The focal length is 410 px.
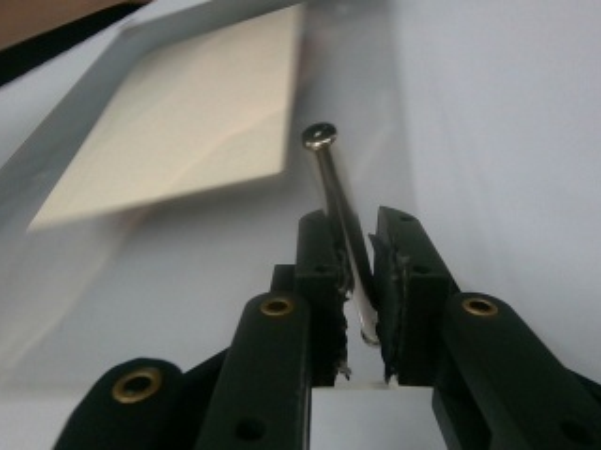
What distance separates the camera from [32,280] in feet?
0.823

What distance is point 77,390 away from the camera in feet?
0.623

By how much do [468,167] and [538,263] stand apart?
2.33 inches

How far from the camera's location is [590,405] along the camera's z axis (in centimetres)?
4.9

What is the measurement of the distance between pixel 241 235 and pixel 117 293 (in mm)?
73

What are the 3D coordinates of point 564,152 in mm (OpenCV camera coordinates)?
(120, -33, 180)

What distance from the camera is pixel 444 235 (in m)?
0.175

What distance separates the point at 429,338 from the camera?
7.7cm

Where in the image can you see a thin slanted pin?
[331, 173]

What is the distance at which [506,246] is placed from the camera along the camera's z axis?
0.161 metres

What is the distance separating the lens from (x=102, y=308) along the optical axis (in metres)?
0.218

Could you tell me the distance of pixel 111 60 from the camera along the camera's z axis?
1.395 feet

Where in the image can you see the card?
(190, 122)

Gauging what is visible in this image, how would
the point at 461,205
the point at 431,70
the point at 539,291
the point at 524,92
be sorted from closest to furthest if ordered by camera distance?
the point at 539,291, the point at 461,205, the point at 524,92, the point at 431,70

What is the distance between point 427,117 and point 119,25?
42.8 centimetres

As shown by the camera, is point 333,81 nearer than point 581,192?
No

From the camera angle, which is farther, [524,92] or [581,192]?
[524,92]

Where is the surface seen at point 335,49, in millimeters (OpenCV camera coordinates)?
(26, -132, 306)

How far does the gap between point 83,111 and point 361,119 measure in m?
0.267
